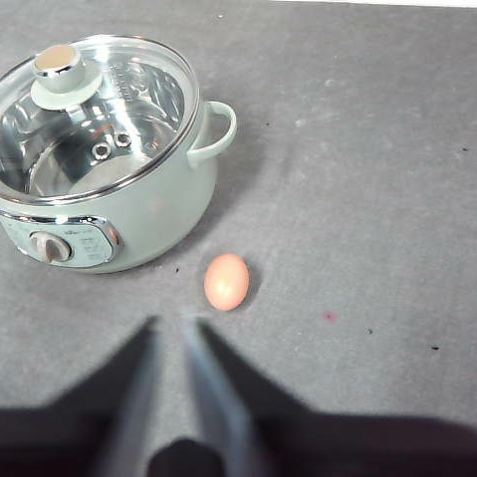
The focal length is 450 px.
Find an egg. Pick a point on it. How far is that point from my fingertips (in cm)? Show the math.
Where the fingertips would meet: pixel (183, 345), depth ≈ 12.3 cm
Egg: pixel (226, 283), depth ≈ 41.8 cm
Ahead = object depth - fingertip depth = 41.8 - 12.3 = 29.5 cm
Right of the fingertips ≈ 4.2 cm
Down from the fingertips ≈ 1.3 cm
Straight-line distance = √(ahead² + right² + down²) = √(29.5² + 4.2² + 1.3²) = 29.8 cm
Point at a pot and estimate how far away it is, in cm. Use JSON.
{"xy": [89, 149], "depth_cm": 53.7}
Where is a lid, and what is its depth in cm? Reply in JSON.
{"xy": [87, 115], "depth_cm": 51.4}
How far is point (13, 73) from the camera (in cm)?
47.7
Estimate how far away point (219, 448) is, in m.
0.093
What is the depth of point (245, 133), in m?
0.573
